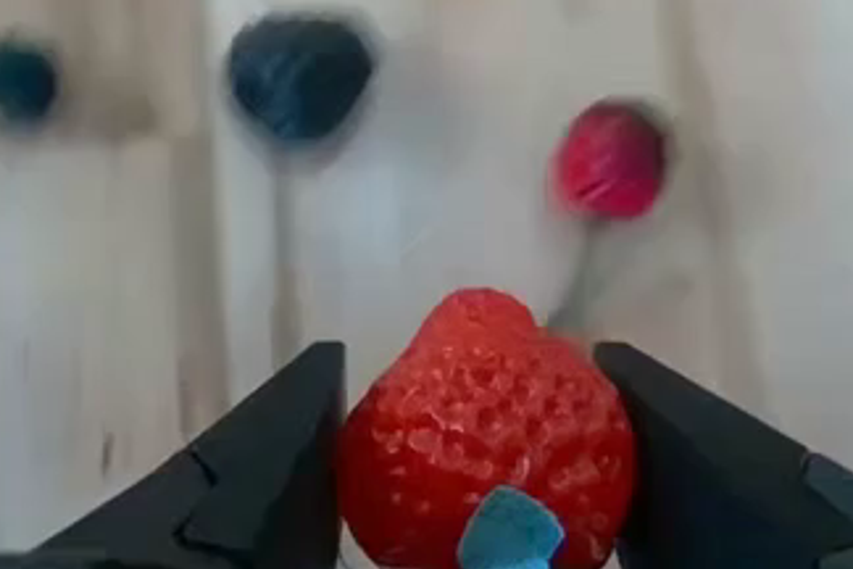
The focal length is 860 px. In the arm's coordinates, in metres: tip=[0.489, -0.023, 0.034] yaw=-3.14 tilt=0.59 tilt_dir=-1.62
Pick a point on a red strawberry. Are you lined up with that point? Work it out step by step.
Red strawberry: at (491, 412)
Spot straight below the gripper: (485, 388)
Offset right in the image ≈ -0.003 m
Offset up in the image ≈ -0.004 m
Image right, in the arm's axes = (cos(yaw), sin(yaw)) = (cos(-3.14), sin(-3.14)) = (-1.000, -0.002)
Image up, in the arm's axes = (-sin(yaw), cos(yaw)) = (0.002, -1.000)
Move = offset right * image right + offset up * image up = -0.003 * (-1.000, -0.002) + (-0.004) * (0.002, -1.000) = (0.003, 0.004) m
New position = tip + move = (0.489, -0.023) + (0.003, 0.004) = (0.492, -0.019) m
Length of the move = sqrt(0.003^2 + 0.004^2) = 0.005 m
Lined up (within 0.02 m)? 0.005 < 0.02, so yes
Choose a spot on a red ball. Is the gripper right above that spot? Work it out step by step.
Red ball: at (614, 151)
Spot straight below the gripper: (485, 388)
Offset right in the image ≈ 0.025 m
Offset up in the image ≈ 0.041 m
Image right, in the arm's axes = (cos(yaw), sin(yaw)) = (cos(-3.14), sin(-3.14)) = (-1.000, -0.002)
Image up, in the arm's axes = (-sin(yaw), cos(yaw)) = (0.002, -1.000)
Move = offset right * image right + offset up * image up = 0.025 * (-1.000, -0.002) + 0.041 * (0.002, -1.000) = (-0.025, -0.041) m
New position = tip + move = (0.489, -0.023) + (-0.025, -0.041) = (0.464, -0.064) m
Length of the move = sqrt((-0.025)^2 + (-0.041)^2) = 0.048 m
Lined up (within 0.02 m)? 0.048 >= 0.02, so no
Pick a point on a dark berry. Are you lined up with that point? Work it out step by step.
Dark berry: at (298, 64)
Spot straight below the gripper: (485, 388)
Offset right in the image ≈ -0.028 m
Offset up in the image ≈ 0.054 m
Image right, in the arm's axes = (cos(yaw), sin(yaw)) = (cos(-3.14), sin(-3.14)) = (-1.000, -0.002)
Image up, in the arm's axes = (-sin(yaw), cos(yaw)) = (0.002, -1.000)
Move = offset right * image right + offset up * image up = -0.028 * (-1.000, -0.002) + 0.054 * (0.002, -1.000) = (0.028, -0.054) m
New position = tip + move = (0.489, -0.023) + (0.028, -0.054) = (0.517, -0.077) m
Length of the move = sqrt(0.028^2 + (-0.054)^2) = 0.061 m
Lined up (within 0.02 m)? 0.061 >= 0.02, so no
